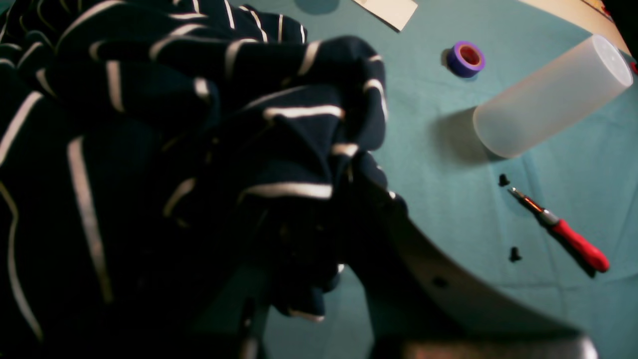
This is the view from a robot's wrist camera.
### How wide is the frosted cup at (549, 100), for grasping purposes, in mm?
About 67 mm across.

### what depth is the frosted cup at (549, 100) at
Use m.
About 0.277 m from the camera.

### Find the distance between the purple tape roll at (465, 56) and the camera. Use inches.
The depth is 15.1 in.

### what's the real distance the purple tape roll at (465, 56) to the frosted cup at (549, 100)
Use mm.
Around 144 mm.

